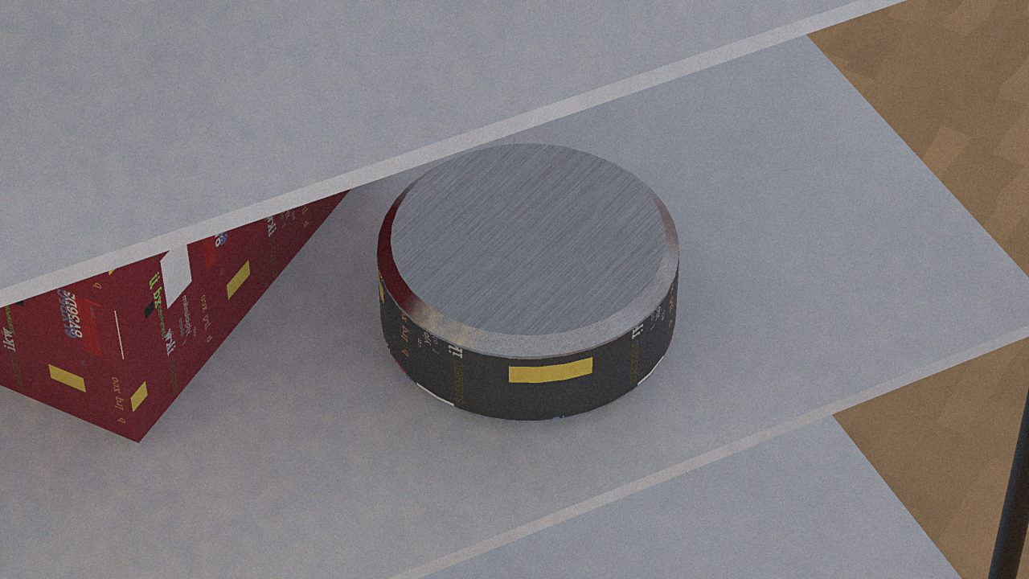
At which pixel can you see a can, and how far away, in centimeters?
(528, 282), 67.2 centimeters

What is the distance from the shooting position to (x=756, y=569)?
0.831 metres

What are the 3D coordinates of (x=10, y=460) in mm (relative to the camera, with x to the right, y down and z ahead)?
(-139, 47, 674)

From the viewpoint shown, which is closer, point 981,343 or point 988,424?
point 981,343

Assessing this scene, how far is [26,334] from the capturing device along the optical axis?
0.668 metres

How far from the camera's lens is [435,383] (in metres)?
0.679

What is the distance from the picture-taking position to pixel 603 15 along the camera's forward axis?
577mm

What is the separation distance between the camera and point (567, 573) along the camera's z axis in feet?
2.724

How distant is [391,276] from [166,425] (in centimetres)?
7.6

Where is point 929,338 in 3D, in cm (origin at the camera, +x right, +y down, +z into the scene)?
(12.0, 1.4, 70.5)

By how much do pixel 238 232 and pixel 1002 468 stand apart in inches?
12.55

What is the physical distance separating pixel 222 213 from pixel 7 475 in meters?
0.173

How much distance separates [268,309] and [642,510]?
19.2 centimetres

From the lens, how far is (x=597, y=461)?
0.673 m

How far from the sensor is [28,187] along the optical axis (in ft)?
1.760

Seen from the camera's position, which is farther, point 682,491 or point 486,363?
point 682,491

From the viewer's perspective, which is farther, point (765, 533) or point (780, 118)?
point (765, 533)

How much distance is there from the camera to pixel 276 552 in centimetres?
65.1
